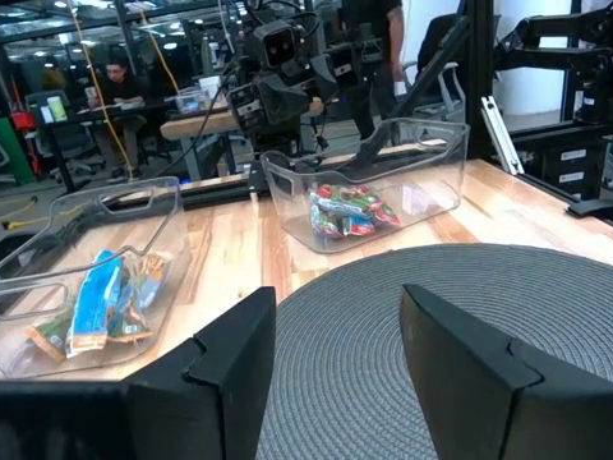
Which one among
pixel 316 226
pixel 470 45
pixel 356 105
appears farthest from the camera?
pixel 470 45

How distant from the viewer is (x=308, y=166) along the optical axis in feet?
2.260

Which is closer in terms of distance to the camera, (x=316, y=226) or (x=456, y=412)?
(x=456, y=412)

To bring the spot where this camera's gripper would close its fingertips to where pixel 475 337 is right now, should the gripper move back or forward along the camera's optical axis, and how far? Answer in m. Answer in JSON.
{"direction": "back", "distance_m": 0.035}

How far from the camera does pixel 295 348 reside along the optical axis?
0.350m

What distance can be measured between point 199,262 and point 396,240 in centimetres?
25.2

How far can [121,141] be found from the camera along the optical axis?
11.206 ft

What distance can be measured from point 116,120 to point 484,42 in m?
3.229

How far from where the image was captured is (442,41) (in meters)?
0.684

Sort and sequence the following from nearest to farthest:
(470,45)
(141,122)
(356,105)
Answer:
(356,105) < (470,45) < (141,122)

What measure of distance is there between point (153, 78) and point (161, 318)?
333.6 centimetres

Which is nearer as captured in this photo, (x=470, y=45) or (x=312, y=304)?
(x=312, y=304)

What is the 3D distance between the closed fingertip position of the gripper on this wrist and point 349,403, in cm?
20.5

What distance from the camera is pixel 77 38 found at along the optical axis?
138.20 inches

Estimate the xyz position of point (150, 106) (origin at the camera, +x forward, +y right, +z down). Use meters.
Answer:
(3.145, -1.196, -0.941)

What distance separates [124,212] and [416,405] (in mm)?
599

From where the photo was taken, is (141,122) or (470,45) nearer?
(470,45)

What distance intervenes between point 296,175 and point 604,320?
0.321 meters

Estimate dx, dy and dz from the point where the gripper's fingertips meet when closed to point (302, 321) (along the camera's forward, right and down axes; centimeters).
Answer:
(27.5, -1.4, 6.5)

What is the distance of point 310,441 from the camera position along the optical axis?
0.860 ft

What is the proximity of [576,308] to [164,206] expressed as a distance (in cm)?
59.6

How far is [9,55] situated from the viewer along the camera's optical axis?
3496 millimetres

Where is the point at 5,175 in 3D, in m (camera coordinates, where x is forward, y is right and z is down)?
(3.610, -2.665, -0.481)

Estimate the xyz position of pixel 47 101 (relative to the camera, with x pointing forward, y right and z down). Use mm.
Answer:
(3191, -2019, -1001)

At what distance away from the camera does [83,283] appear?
14.79 inches

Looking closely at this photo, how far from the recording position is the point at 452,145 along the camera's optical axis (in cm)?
54.4

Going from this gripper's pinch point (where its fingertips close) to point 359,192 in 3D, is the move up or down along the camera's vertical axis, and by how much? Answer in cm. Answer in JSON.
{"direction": "up", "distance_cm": 6.6}
